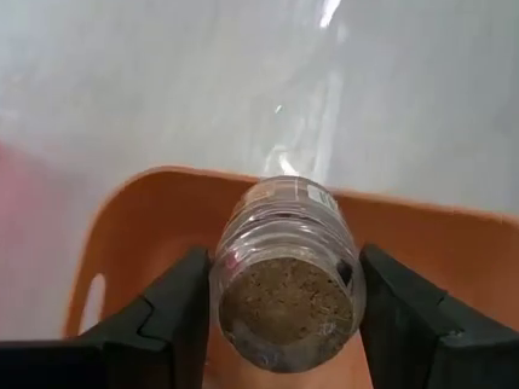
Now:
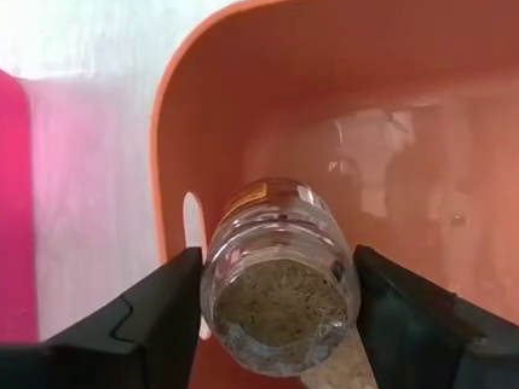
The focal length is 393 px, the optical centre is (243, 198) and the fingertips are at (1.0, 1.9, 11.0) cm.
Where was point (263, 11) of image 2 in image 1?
[194, 175]
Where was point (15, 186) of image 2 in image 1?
out of view
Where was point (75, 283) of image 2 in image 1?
out of view
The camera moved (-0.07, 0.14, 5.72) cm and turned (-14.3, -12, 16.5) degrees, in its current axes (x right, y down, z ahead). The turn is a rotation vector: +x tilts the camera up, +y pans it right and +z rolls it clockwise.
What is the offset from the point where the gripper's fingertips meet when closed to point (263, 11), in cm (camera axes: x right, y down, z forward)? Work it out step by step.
Same point in image 1: (194, 175)
Lens distortion: small
With the camera's turn undone = (194, 175) rotated by (14.3, 12, -16.5) degrees = (256, 78)
Disparity in y = 78 - 11 = 67 px
Pixels from centre = 78 - 198 = -120 px
Depth = (focal length · move down - pixels from centre · move ahead) / disparity = (393 · 0.14 - (-120) · 5.72) / 67 = (55.02 - (-686.4)) / 67 = 741.42 / 67 = 11.1 cm
Right of the camera = (x - centre x) · depth / focal length = (263 - 243) · 11.1 / 393 = 0.6 cm
Down from the camera = (y - centre y) · depth / focal length = (11 - 198) · 11.1 / 393 = -5.3 cm
Offset = (right, down, depth) - fingertips = (0.6, -5.3, 11.1) - (1.0, 1.9, 11.0) = (-0.4, -7.2, 0.1) cm
Would the fingertips close on that exact spot? no
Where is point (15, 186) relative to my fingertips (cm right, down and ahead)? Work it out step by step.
Same point in image 1: out of view, so can't triangulate
Depth by eye ≈ 19.3 cm
Right of the camera = (x - centre x) · depth / focal length = (15 - 243) · 19.3 / 393 = -11.2 cm
Down from the camera = (y - centre y) · depth / focal length = (186 - 198) · 19.3 / 393 = -0.6 cm
Offset = (right, down, depth) - fingertips = (-11.2, -0.6, 19.3) - (1.0, 1.9, 11.0) = (-12.2, -2.5, 8.3) cm
Would the fingertips close on that exact spot? no
